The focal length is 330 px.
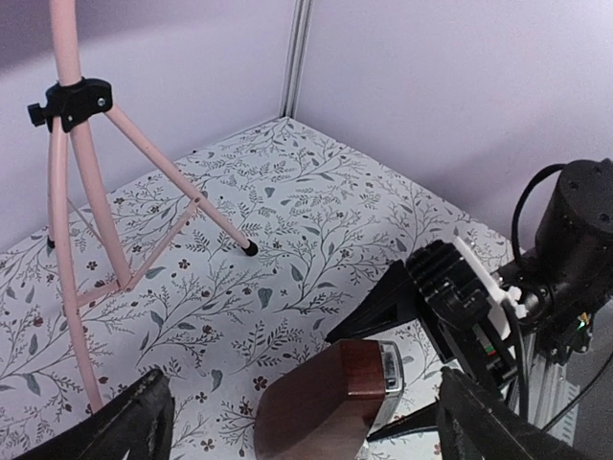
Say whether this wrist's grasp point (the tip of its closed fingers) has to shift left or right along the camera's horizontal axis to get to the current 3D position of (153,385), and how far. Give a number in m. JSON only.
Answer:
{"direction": "left", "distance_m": 0.045}

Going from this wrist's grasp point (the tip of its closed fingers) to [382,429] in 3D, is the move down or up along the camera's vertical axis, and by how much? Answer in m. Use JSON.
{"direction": "down", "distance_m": 0.079}

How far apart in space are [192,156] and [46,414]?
0.53 metres

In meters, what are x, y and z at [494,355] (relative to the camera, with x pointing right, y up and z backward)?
(0.113, -0.077, -0.161)

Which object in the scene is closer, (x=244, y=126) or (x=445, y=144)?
(x=445, y=144)

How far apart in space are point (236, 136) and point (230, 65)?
16.5 centimetres

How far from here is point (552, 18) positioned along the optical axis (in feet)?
1.27

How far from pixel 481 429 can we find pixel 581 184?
0.16 metres

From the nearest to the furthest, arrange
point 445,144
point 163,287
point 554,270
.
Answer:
point 554,270 → point 163,287 → point 445,144

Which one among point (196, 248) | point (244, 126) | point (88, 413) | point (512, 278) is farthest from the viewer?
point (244, 126)

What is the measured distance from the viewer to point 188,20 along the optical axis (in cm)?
47.6

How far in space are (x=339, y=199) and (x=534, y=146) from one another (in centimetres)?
42.3

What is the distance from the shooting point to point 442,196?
2.368 feet

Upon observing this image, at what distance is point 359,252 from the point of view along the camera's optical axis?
20.16 inches

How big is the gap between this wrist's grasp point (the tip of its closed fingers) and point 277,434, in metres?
0.18

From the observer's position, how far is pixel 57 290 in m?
0.36

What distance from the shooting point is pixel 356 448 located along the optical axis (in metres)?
0.20

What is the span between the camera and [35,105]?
0.18 metres

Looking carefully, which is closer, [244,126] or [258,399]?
[258,399]

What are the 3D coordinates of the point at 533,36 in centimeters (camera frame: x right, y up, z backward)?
(42.6, 35.1, -43.2)

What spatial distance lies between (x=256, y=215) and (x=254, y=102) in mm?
352

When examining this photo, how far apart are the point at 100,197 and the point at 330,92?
65.1 cm

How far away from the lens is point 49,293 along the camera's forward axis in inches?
13.97

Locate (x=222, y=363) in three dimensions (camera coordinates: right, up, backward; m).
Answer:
(-0.093, -0.159, -0.347)

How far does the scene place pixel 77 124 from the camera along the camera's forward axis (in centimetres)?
19.8

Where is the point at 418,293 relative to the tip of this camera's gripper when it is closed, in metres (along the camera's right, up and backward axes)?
(0.081, 0.003, -0.126)

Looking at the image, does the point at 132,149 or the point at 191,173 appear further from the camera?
the point at 191,173
